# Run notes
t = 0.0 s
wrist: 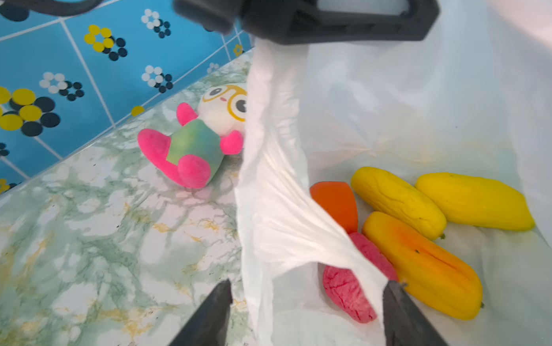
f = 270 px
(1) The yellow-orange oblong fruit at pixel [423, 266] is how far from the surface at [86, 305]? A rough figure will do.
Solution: Between the surface at [86, 305] and the yellow-orange oblong fruit at pixel [423, 266], the distance is 373mm.
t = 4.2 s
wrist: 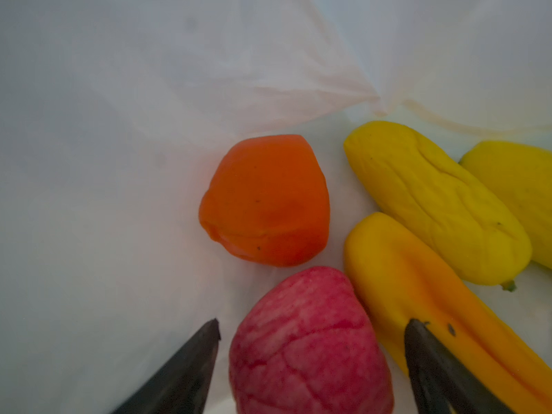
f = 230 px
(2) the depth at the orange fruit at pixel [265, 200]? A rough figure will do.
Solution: Relative to the camera, the orange fruit at pixel [265, 200] sits at a depth of 120mm.
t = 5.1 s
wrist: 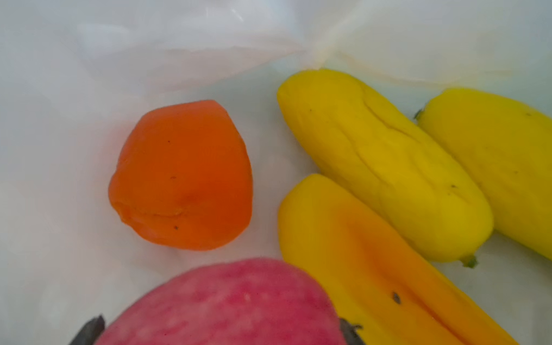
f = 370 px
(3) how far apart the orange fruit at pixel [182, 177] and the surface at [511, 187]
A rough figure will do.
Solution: The straight-line distance between the orange fruit at pixel [182, 177] and the surface at [511, 187] is 152mm.
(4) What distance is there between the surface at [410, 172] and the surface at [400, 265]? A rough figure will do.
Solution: The straight-line distance between the surface at [410, 172] and the surface at [400, 265] is 40mm.
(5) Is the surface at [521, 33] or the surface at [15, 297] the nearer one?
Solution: Between the surface at [15, 297] and the surface at [521, 33], the nearer to the camera turns out to be the surface at [15, 297].
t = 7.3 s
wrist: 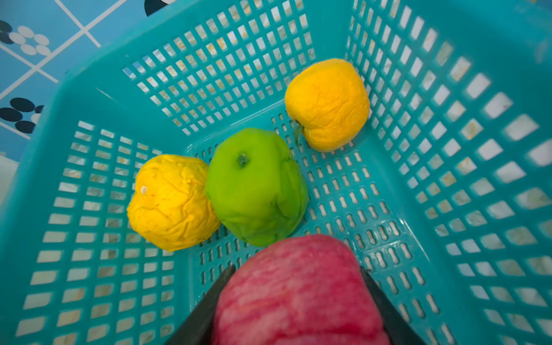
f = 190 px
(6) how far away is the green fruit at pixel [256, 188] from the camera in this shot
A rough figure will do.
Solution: Seen from the camera, the green fruit at pixel [256, 188] lies at a depth of 107mm.
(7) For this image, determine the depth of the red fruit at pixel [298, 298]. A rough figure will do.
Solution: The depth of the red fruit at pixel [298, 298] is 59mm.
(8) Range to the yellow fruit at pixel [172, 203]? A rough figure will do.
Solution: The yellow fruit at pixel [172, 203] sits 127mm from the camera.
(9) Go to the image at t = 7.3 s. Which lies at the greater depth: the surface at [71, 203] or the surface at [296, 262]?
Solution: Of the surface at [71, 203] and the surface at [296, 262], the more remote from the camera is the surface at [71, 203].
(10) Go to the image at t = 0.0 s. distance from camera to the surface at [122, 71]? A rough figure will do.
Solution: The surface at [122, 71] is at a depth of 575mm.
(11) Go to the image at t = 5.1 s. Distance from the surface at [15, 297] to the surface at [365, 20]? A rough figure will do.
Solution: Measured point to point, the surface at [365, 20] and the surface at [15, 297] are 285mm apart.
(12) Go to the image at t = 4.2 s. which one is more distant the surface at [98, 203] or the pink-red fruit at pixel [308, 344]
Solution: Checking the surface at [98, 203] against the pink-red fruit at pixel [308, 344], the farther from the camera turns out to be the surface at [98, 203].
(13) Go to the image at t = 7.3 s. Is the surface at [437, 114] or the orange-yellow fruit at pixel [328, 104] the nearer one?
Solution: Comparing the surface at [437, 114] and the orange-yellow fruit at pixel [328, 104], the smaller distance from the camera belongs to the surface at [437, 114].
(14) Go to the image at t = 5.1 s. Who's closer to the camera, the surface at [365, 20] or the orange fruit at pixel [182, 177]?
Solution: Between the surface at [365, 20] and the orange fruit at pixel [182, 177], the lens is nearest to the orange fruit at pixel [182, 177].
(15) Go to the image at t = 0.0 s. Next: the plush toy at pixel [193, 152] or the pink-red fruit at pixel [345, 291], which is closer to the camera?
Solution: Weighing the plush toy at pixel [193, 152] against the pink-red fruit at pixel [345, 291] for camera distance, the nearer is the pink-red fruit.
